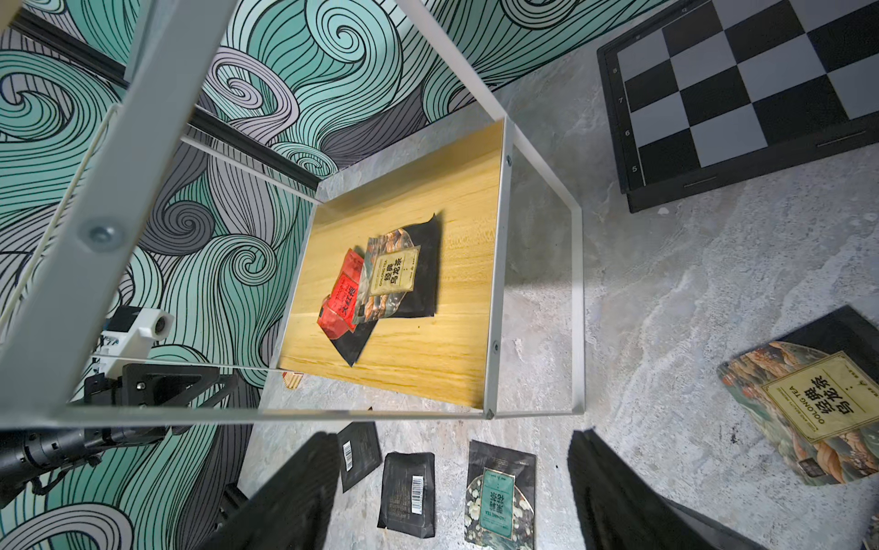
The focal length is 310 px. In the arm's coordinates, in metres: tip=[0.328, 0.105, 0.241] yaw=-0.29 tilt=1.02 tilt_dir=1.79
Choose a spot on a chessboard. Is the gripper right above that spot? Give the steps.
Chessboard: at (743, 85)
Spot straight below the gripper: (619, 419)
Gap right in the picture: about 0.139 m
Gap up in the picture: about 0.234 m
Picture right, in the arm's axes = (cos(yaw), sin(yaw)) = (cos(-0.29), sin(-0.29)) = (0.958, -0.286)
Picture up, in the arm's axes = (-sin(yaw), cos(yaw)) = (0.286, 0.958)
Move = gap right * picture right + gap up * picture up = 0.139 * (0.958, -0.286) + 0.234 * (0.286, 0.958) = (0.200, 0.184) m
Target = tip + move = (0.328, 0.105) + (0.200, 0.184) = (0.528, 0.289) m
Distance to move = sqrt(0.200^2 + 0.184^2) = 0.272 m
Lined up (within 0.02 m)? 0.272 >= 0.02, so no
